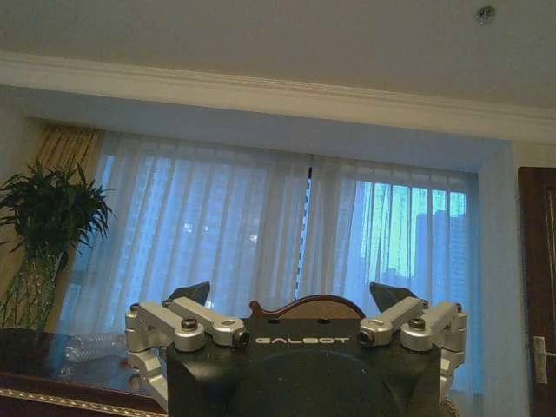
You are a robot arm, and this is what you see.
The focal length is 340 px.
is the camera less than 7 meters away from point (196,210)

yes

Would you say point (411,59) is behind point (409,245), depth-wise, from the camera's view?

no

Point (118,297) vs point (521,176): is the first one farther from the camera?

yes

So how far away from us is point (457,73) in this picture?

roughly 2.04 meters

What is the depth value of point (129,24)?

roughly 2.04 meters

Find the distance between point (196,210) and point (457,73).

roughly 2.29 meters

